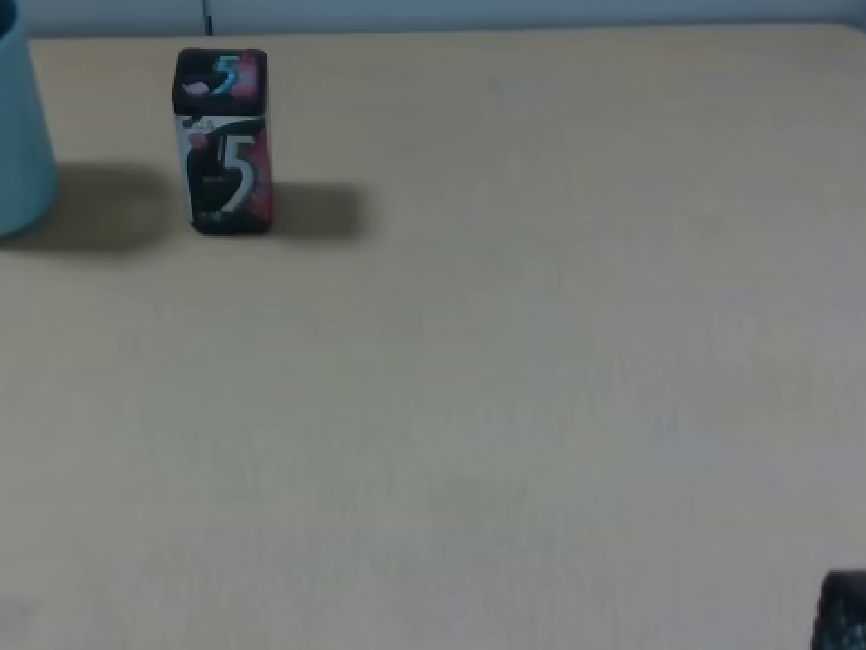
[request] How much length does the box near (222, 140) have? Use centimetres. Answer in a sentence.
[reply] I make the box near (222, 140) about 8.8 cm.
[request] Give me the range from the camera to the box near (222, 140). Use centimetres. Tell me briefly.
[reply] Maybe 50.6 cm.
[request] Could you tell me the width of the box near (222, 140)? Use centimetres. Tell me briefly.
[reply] Looks like 4.1 cm.
